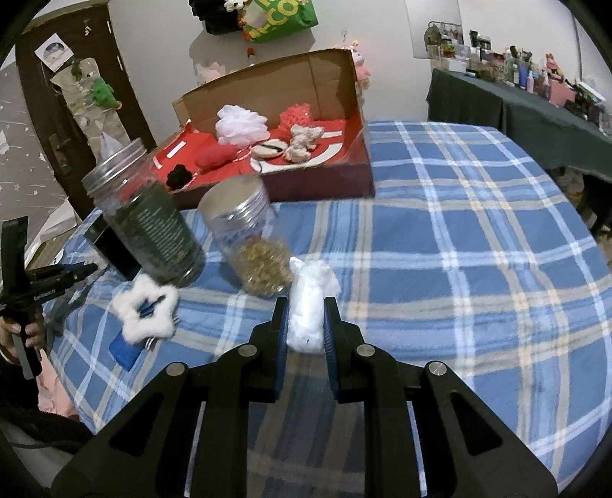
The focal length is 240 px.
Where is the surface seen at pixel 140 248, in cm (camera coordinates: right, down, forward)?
(-12.7, 0.3, 15.2)

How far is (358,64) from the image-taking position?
841 millimetres

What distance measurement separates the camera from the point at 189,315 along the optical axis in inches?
6.51

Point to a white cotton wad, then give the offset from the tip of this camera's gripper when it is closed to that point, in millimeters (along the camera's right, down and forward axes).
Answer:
(308, 306), offset (1, -8, -22)

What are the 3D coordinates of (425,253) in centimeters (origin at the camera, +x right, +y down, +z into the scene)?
(8.9, 0.7, 15.7)

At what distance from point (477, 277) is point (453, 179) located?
0.13 metres

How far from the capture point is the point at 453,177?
215mm

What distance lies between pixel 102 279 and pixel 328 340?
30.0cm

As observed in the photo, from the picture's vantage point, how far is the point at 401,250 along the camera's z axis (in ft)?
0.54

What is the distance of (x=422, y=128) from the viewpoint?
0.32 metres

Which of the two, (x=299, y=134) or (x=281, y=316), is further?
(x=299, y=134)

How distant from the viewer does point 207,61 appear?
3.145 ft

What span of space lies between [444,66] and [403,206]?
1.14m

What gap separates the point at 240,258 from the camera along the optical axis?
0.456 ft

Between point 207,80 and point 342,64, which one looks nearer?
point 342,64

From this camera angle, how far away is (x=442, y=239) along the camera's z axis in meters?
0.16

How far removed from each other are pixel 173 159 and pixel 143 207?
305mm

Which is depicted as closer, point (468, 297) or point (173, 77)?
point (468, 297)
